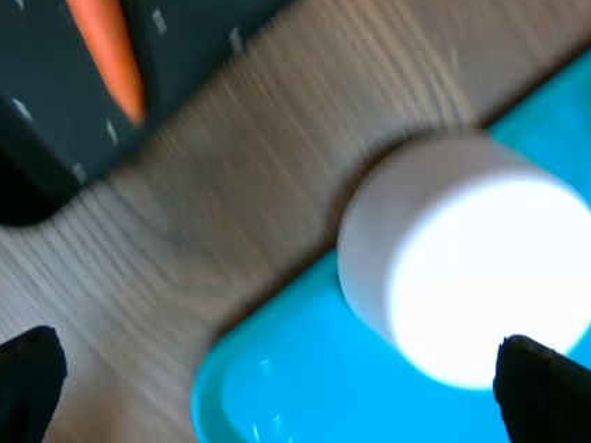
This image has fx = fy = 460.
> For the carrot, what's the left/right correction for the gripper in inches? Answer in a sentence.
To line the gripper up with the carrot, it needs to move 3.3 inches left.
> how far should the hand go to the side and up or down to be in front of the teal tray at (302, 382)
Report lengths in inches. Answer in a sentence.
Before approaching the teal tray, the arm must first move 0.5 inches right and 5.2 inches down.
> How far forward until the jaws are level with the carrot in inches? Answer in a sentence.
Along the tool axis, the carrot sits beyond the tool tip by 5.7 inches.
